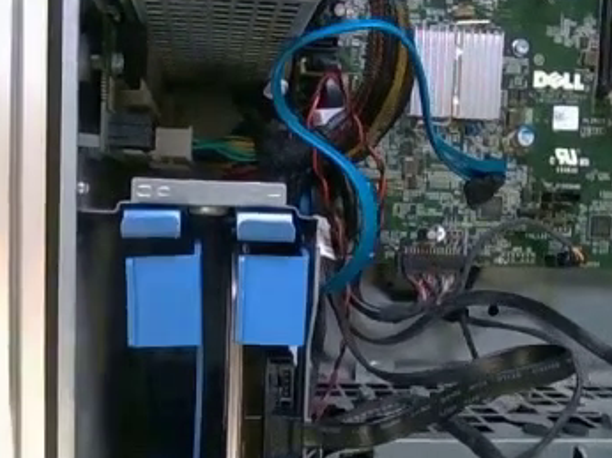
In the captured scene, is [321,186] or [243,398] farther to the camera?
[321,186]

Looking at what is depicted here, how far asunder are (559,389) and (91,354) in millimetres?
250

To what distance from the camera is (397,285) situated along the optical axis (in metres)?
0.351

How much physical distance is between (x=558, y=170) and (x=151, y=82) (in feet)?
0.697

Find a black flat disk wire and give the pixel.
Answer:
[455, 386]

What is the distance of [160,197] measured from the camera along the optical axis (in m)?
0.197

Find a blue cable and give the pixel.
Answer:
[358, 174]

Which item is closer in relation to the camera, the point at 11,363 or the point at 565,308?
the point at 11,363

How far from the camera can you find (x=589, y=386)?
36.6 centimetres

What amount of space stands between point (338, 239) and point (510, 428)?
0.108 metres

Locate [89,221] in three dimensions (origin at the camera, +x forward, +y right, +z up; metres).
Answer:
(0.190, -0.060, 0.002)

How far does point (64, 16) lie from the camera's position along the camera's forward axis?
7.07 inches

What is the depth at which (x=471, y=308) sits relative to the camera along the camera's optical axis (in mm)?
366

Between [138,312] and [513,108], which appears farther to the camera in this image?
[513,108]

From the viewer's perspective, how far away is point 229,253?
21.3 cm

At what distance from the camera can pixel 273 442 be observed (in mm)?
209

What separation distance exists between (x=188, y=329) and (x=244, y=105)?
0.500 ft

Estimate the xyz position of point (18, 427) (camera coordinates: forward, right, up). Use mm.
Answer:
(337, -144, -99)

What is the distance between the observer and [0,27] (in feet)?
1.094
